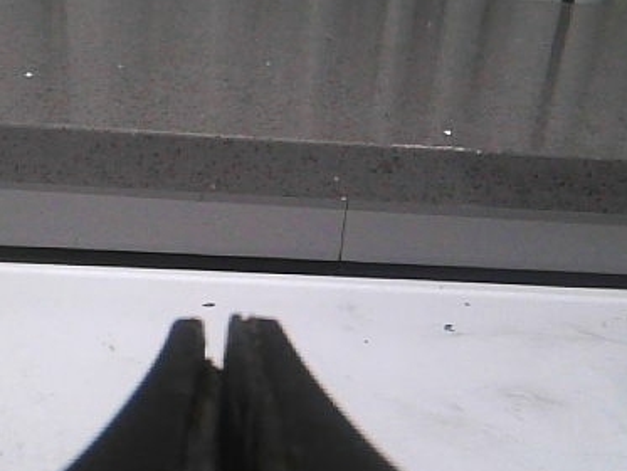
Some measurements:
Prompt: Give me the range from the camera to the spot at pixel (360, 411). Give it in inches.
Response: 17.1 inches

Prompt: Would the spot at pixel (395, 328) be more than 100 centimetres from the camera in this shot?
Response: No

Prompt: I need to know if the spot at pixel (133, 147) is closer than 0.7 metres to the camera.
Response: Yes

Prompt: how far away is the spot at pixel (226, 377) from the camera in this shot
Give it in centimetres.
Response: 11.3 centimetres

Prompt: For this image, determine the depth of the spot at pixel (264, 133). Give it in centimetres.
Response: 52.3 centimetres

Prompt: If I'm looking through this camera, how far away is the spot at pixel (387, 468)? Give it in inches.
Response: 3.1 inches

